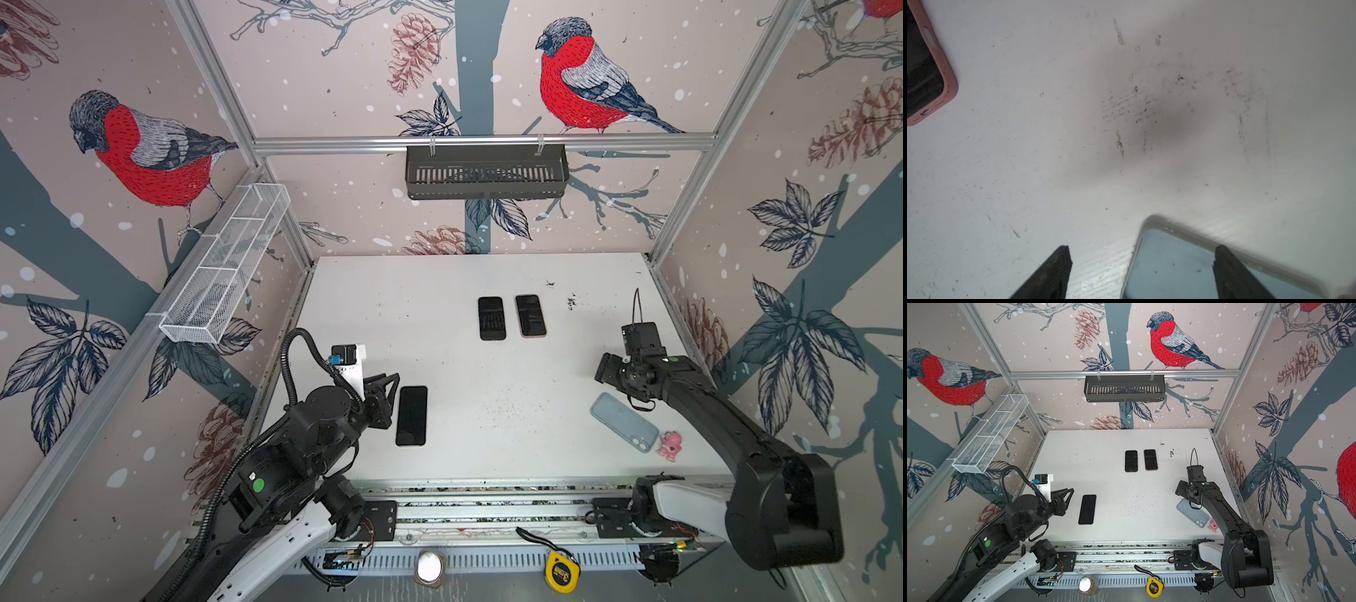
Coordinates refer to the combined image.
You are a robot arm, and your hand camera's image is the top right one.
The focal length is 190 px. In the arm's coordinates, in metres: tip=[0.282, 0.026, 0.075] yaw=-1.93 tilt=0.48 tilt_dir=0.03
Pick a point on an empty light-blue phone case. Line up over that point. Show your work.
Empty light-blue phone case: pixel (1180, 275)
Going straight down, the gripper lands at: (1155, 209)
Gap right in the picture: about 0.020 m
Gap up in the picture: about -0.051 m
Picture right, in the arm's axes = (cos(yaw), sin(yaw)) = (cos(-1.93), sin(-1.93)) = (-0.352, -0.936)
Picture up, in the arm's axes = (-sin(yaw), cos(yaw)) = (0.936, -0.352)
Move = gap right * picture right + gap up * picture up = 0.020 * (-0.352, -0.936) + (-0.051) * (0.936, -0.352) = (-0.055, -0.001) m
Target = tip + move = (0.282, 0.026) + (-0.055, -0.001) = (0.227, 0.025) m
Distance to move = sqrt((-0.055)^2 + (-0.001)^2) = 0.055 m
Already lined up (within 0.02 m)? 0.055 >= 0.02, so no
